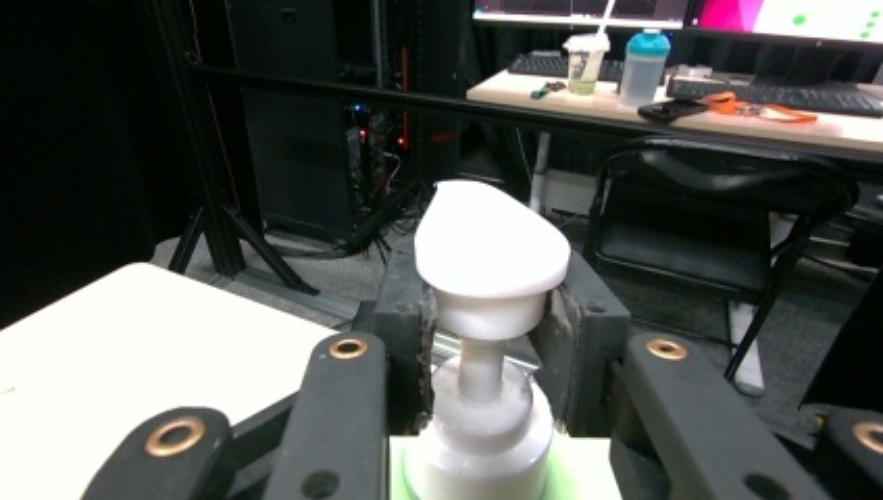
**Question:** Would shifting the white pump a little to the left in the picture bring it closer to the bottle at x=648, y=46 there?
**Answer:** No.

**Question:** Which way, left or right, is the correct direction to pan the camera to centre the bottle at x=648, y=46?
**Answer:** Right.

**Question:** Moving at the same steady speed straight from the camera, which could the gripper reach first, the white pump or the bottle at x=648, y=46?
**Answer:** The white pump.

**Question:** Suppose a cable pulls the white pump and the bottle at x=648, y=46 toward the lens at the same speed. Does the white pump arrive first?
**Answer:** Yes.

